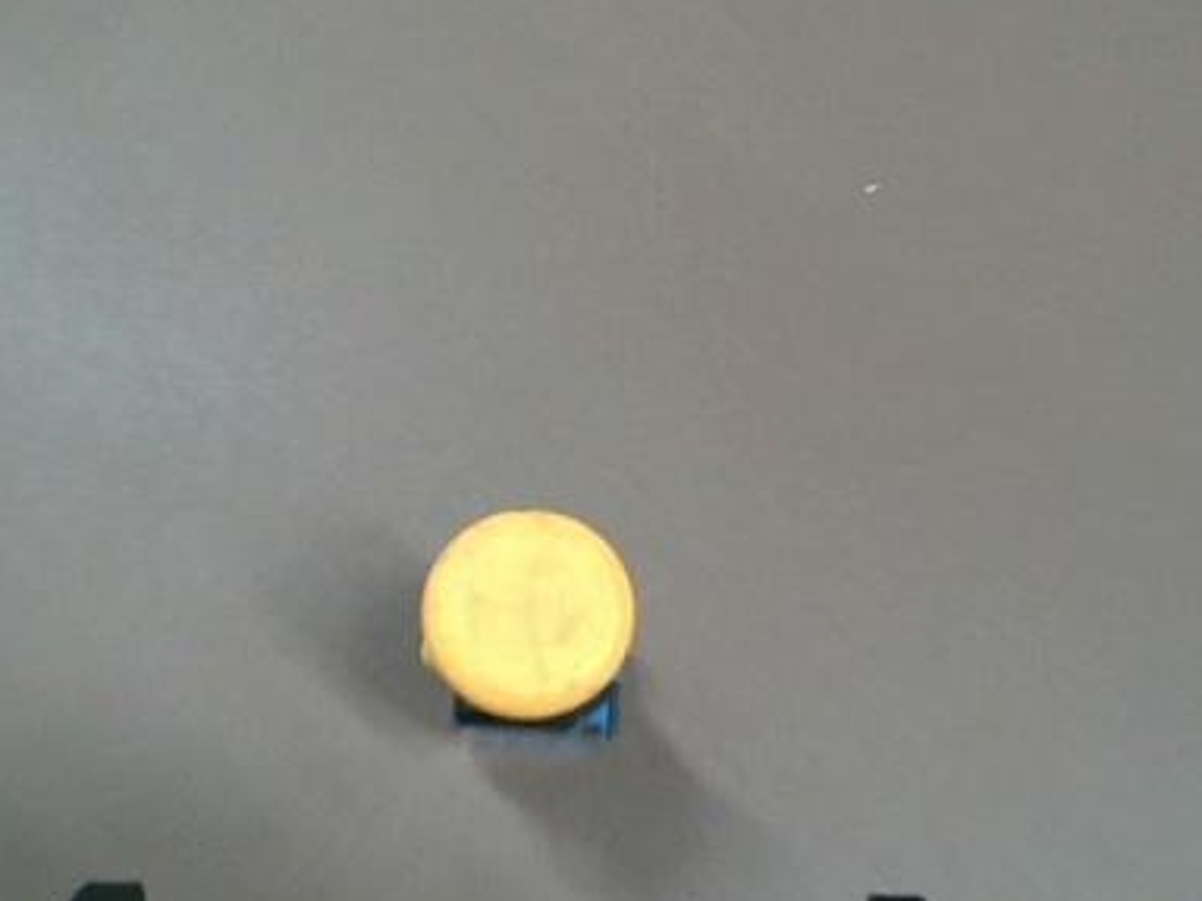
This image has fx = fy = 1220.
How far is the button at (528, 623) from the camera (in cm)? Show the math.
True span: about 3.8 cm
Opposite edges: (418, 613), (634, 633)
Apparent span = sqrt((634 - 418)^2 + (633 - 613)^2) = 217 px
Depth = focal length * true span / apparent span = 1220 * 3.8 / 217 = 21.4 cm
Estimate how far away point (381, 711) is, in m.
0.286
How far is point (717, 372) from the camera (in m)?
0.317
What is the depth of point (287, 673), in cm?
28.8
